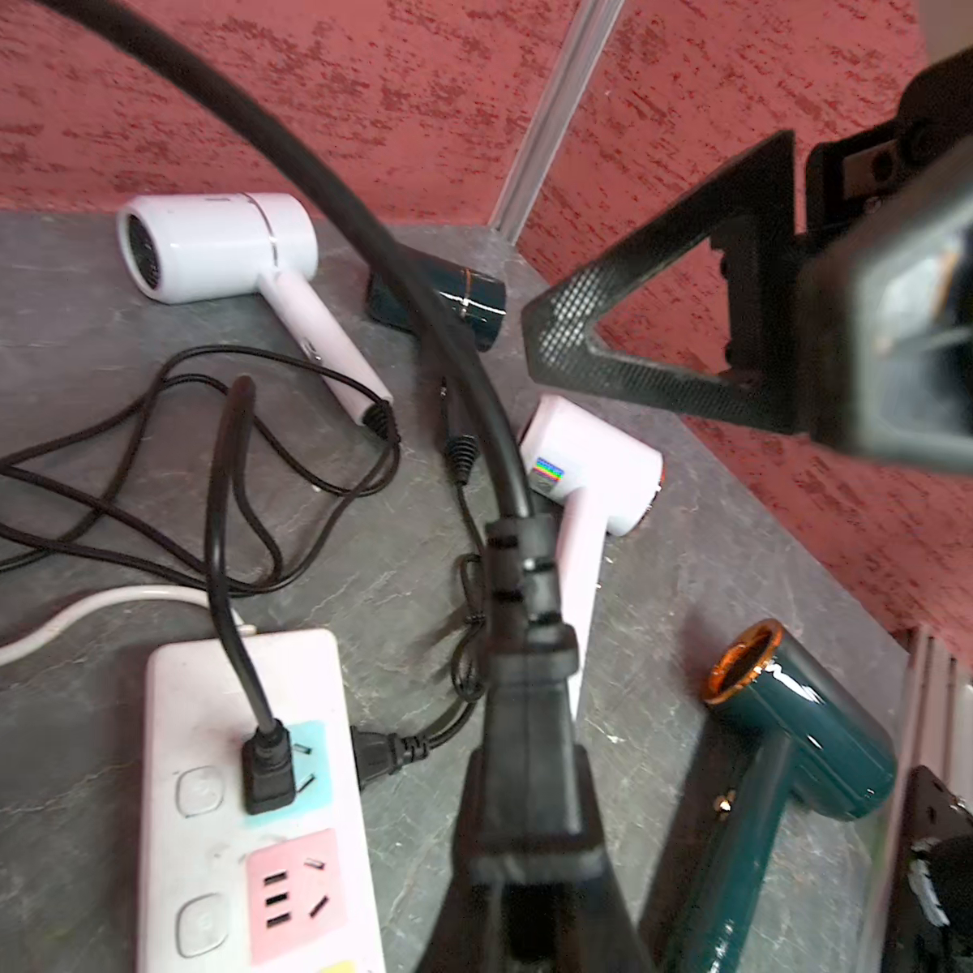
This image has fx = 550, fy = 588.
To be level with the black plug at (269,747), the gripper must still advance 3 in.
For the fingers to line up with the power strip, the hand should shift 4 in left.
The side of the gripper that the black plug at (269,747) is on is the left.
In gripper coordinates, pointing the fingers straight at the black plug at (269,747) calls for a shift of 4 in left and 3 in down.
